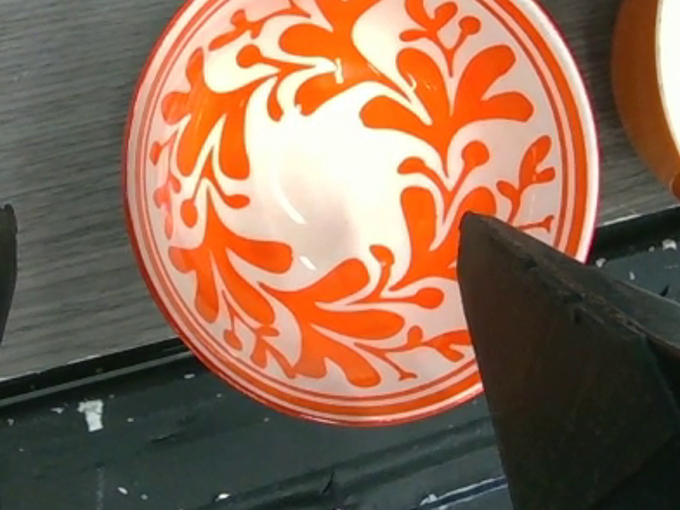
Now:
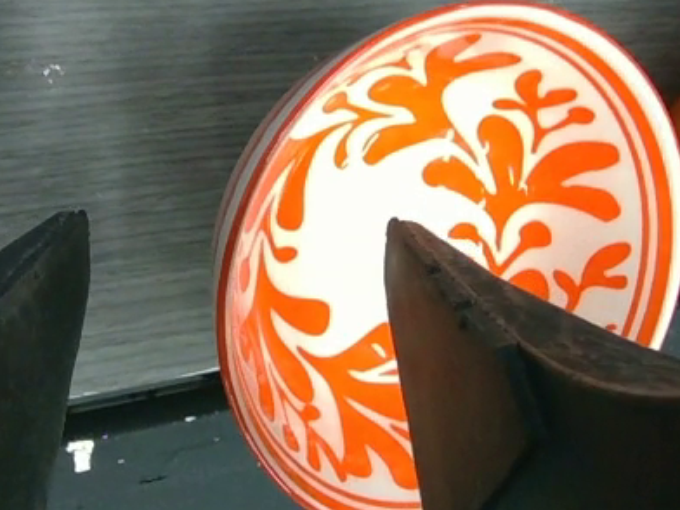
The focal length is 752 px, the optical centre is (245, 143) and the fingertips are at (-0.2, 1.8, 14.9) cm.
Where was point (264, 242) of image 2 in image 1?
[211, 190]
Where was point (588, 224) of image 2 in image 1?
[513, 129]
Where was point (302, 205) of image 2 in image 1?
[246, 156]
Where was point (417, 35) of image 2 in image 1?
out of view
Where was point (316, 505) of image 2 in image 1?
[279, 403]
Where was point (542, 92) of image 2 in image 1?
[430, 13]
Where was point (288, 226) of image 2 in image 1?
[236, 175]
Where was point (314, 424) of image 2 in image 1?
[270, 338]
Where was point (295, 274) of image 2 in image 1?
[251, 219]
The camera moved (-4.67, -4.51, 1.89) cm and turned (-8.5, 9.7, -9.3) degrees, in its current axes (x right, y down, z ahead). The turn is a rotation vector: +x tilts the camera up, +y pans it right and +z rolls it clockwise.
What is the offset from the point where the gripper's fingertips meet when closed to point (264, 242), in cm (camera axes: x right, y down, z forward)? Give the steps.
Match in image 1: (211, 190)
Lens distortion: small
Without the rotation = (211, 190) rotated by (8.5, -9.7, 9.3) degrees = (83, 61)
Disparity in x = 83 - 264 = -181 px
Pixels from centre = 83 - 245 = -162 px
Depth = (focal length * move right - pixels from centre * move ahead) / disparity = (752 * (-4.67) - (-162) * 1.89) / (-181) = (-3511.84 - (-306.18)) / (-181) = -3205.66 / (-181) = 17.7 cm
Right of the camera = (x - centre x) * depth / focal length = (264 - 245) * 17.7 / 752 = 0.4 cm
Down from the camera = (y - centre y) * depth / focal length = (242 - 143) * 17.7 / 752 = 2.3 cm
From the fingertips = (right, down, depth) - fingertips = (0.4, 2.3, 17.7) - (-0.2, 1.8, 14.9) = (0.6, 0.5, 2.8) cm
If I closed now, would that point be between the fingertips? no
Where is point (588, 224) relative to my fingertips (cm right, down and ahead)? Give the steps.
Match in image 1: (513, 129)
Lens distortion: small
Without the rotation = (513, 129) rotated by (8.5, -9.7, 9.3) degrees = (386, 52)
Disparity in x = 386 - 588 = -202 px
Pixels from centre = 386 - 245 = 141 px
Depth = (focal length * move right - pixels from centre * move ahead) / disparity = (752 * (-4.67) - 141 * 1.89) / (-202) = (-3511.84 - 266.49) / (-202) = -3778.33 / (-202) = 18.7 cm
Right of the camera = (x - centre x) * depth / focal length = (588 - 245) * 18.7 / 752 = 8.5 cm
Down from the camera = (y - centre y) * depth / focal length = (224 - 143) * 18.7 / 752 = 2.0 cm
From the fingertips = (right, down, depth) - fingertips = (8.5, 2.0, 18.7) - (-0.2, 1.8, 14.9) = (8.7, 0.2, 3.8) cm
If I closed now, would that point be between the fingertips? no
